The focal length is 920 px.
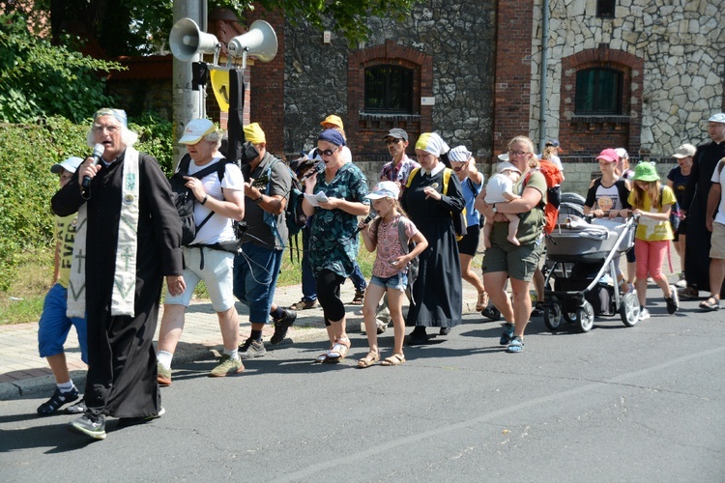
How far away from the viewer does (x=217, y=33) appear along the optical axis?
14.2m

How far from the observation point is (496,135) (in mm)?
22078

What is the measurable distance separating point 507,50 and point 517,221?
14.4m

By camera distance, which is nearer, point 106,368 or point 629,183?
point 106,368

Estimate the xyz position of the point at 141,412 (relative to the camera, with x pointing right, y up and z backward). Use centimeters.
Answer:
(-143, -111, -594)

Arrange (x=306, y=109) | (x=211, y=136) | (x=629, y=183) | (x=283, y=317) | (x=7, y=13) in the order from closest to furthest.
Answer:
(x=211, y=136)
(x=283, y=317)
(x=629, y=183)
(x=7, y=13)
(x=306, y=109)

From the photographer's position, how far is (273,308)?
344 inches

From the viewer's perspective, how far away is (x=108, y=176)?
5801 millimetres

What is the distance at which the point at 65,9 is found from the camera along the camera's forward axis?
16.7 metres

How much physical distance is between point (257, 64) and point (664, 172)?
10.7 m

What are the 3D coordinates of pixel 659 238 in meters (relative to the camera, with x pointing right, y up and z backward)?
(3.42, 0.04, -10.55)

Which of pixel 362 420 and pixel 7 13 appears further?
pixel 7 13

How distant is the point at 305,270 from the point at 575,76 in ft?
47.3

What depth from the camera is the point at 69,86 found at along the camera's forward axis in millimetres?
14078

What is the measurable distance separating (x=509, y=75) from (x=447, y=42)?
5.62 feet

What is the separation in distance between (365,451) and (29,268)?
23.5ft

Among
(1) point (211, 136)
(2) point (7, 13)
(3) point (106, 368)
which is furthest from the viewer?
(2) point (7, 13)

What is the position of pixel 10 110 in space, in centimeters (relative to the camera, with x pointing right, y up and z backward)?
(-498, 185, -1296)

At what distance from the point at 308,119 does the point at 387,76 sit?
2292 millimetres

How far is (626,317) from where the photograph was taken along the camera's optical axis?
979 centimetres

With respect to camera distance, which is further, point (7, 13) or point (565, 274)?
point (7, 13)

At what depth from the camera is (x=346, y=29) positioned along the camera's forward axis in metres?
18.4

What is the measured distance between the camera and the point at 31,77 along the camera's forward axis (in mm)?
13672
